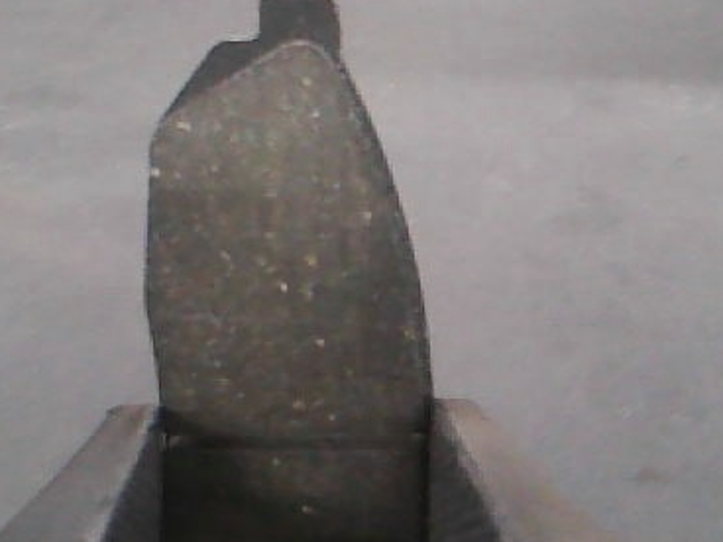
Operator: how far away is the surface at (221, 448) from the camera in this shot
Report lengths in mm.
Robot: About 133 millimeters.
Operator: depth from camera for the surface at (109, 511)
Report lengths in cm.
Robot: About 9 centimeters.
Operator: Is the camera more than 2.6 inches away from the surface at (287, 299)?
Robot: Yep.
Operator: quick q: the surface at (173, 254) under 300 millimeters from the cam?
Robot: Yep.
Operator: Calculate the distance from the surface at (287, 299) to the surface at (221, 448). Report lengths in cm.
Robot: About 2 centimeters.
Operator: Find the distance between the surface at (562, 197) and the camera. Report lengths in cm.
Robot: About 65 centimeters.
